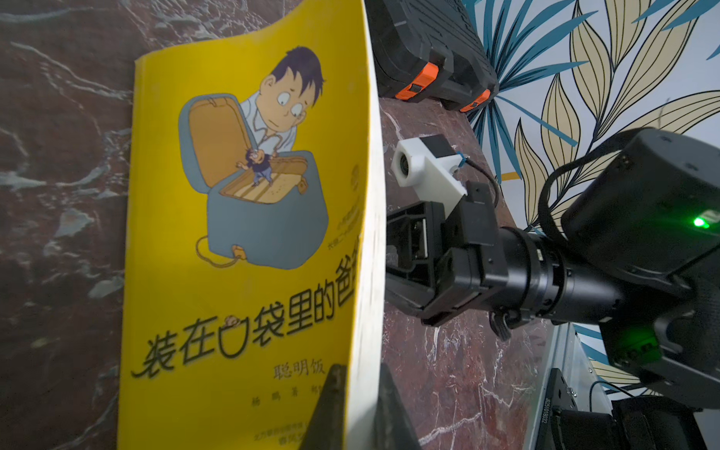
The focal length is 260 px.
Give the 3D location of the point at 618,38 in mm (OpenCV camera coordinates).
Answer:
(445, -302, 454)

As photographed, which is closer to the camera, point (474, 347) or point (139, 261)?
point (139, 261)

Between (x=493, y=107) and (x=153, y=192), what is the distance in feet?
2.186

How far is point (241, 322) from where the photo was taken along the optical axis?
11.6cm

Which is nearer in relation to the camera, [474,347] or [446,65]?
[474,347]

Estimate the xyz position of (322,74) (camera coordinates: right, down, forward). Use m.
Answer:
(-0.018, -0.066, 0.123)

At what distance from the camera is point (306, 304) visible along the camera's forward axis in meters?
0.106

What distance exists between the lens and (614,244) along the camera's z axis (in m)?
0.144

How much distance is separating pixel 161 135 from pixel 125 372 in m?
0.111

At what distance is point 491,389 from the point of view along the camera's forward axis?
301mm

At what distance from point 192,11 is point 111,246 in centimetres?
17.8

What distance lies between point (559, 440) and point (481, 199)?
1.209 ft

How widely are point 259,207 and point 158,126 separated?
76mm

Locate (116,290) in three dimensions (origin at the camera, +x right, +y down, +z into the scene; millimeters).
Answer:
(-115, 29, 122)

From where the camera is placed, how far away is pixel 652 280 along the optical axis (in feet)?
0.471

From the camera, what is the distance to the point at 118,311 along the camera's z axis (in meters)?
0.120

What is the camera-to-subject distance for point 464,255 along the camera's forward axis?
0.142 m

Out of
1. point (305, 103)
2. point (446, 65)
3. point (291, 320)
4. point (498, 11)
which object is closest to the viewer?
point (291, 320)

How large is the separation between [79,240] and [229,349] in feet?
0.280

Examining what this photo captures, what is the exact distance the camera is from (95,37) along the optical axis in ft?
0.490

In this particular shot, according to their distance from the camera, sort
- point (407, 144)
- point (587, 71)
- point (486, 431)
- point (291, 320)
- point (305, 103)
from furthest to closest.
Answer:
1. point (587, 71)
2. point (486, 431)
3. point (407, 144)
4. point (305, 103)
5. point (291, 320)

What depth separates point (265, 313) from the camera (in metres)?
0.114

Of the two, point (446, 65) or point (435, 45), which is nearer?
point (435, 45)
